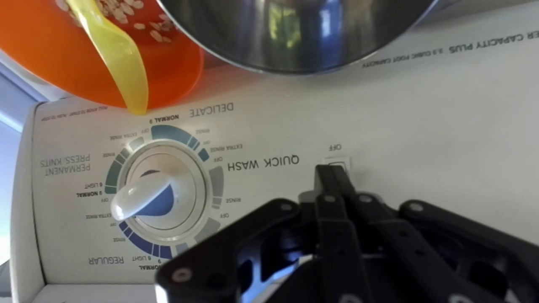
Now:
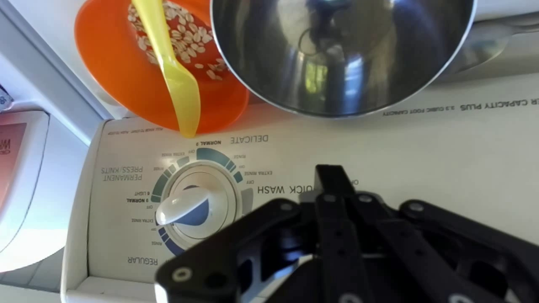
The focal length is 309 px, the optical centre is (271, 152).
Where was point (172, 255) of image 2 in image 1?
[140, 251]
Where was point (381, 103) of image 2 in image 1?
[366, 49]
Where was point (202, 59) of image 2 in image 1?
[141, 17]
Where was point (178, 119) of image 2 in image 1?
[123, 95]
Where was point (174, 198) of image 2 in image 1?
[131, 187]
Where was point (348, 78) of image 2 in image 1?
[323, 23]
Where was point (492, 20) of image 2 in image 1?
out of view
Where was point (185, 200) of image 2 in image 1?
[143, 189]
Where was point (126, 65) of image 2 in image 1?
[45, 32]
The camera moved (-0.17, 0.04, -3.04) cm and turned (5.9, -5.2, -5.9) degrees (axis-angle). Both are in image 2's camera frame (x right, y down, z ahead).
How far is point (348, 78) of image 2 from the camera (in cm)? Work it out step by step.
Match in image 1: (323, 23)
Lens distortion: small
With the camera's turn undone = (323, 23) rotated by (-5.9, 5.2, 5.9) degrees = (361, 64)
Parallax in y = 64 − 78 = -14 px
Pixels from centre = 64 − 152 = -88 px
Depth = (focal length × move down − pixels from centre × move ahead) ÷ parallax = (309 × 0.04 − (-88) × (-3.04)) ÷ (-14) = (12.36 − 267.52) ÷ (-14) = -255.16 ÷ (-14) = 18.2 cm
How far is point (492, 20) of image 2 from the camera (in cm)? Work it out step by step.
Match in image 1: out of view, so can't triangulate
Depth ≈ 18.9 cm
